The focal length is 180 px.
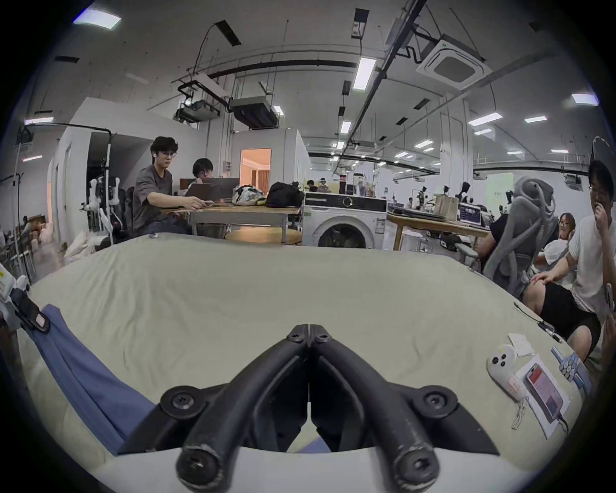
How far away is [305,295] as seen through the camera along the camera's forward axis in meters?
0.467

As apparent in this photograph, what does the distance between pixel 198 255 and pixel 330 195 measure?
34.63 inches

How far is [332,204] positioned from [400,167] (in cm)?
761.5

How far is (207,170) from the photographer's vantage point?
57.25 inches

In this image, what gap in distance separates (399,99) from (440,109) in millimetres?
1777

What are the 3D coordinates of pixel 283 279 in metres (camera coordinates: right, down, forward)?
(-0.076, 0.100, 0.554)

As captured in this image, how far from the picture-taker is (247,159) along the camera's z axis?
589.7cm

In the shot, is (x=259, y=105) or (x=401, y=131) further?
(x=401, y=131)

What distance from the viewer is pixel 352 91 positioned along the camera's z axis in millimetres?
5145

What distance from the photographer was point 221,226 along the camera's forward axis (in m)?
1.598

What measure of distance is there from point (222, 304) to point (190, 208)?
89.3 centimetres

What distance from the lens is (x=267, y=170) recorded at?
6024mm

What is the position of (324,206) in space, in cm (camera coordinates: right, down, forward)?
(10.9, -26.9, 119.9)

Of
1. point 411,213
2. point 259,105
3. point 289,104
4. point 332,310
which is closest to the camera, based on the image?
point 332,310

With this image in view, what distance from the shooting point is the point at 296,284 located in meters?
0.525

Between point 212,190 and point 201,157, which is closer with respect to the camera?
point 212,190

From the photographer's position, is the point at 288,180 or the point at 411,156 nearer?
the point at 288,180

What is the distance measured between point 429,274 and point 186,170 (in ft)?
20.161

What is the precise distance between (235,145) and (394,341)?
6.877 m

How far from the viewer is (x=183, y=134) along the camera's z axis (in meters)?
3.962

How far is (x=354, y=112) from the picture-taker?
629.9cm

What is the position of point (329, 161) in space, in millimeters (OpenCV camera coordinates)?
(941, -3787, 7559)

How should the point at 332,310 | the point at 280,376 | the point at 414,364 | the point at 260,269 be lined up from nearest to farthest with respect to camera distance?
the point at 280,376, the point at 414,364, the point at 332,310, the point at 260,269
